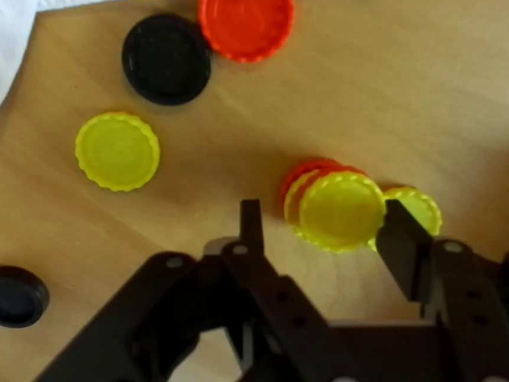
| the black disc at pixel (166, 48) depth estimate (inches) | 6 |
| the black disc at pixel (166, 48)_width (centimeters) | 3 |
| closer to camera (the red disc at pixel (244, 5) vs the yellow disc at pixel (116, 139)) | red disc |
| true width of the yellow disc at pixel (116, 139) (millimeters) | 32 |
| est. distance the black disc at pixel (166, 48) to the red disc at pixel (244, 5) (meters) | 0.03 |
